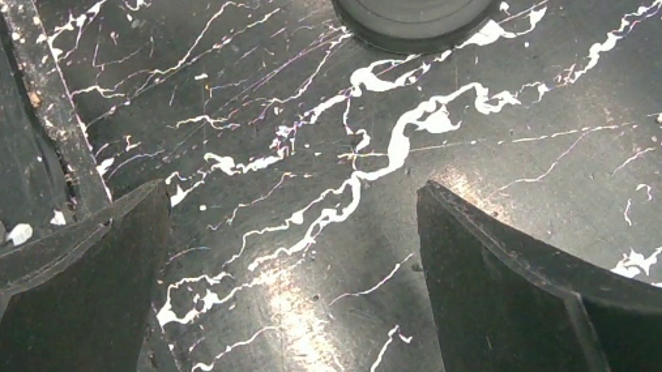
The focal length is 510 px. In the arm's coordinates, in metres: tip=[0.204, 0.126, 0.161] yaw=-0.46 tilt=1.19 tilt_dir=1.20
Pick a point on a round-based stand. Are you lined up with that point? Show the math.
Round-based stand: at (406, 9)
Spot straight below the gripper: (351, 242)
Error right in the picture ≈ 0.038 m
Error up in the picture ≈ 0.132 m
Picture right, in the arm's axes = (cos(yaw), sin(yaw)) = (cos(-0.46), sin(-0.46)) = (0.896, -0.444)
Picture up, in the arm's axes = (-sin(yaw), cos(yaw)) = (0.444, 0.896)
Move = error right × picture right + error up × picture up = 0.038 × (0.896, -0.444) + 0.132 × (0.444, 0.896) = (0.093, 0.101) m
Target = tip + move = (0.204, 0.126) + (0.093, 0.101) = (0.297, 0.227) m
Length of the move = √(0.093² + 0.101²) = 0.137 m
Lined up (within 0.02 m)? 0.137 ≥ 0.02, so no
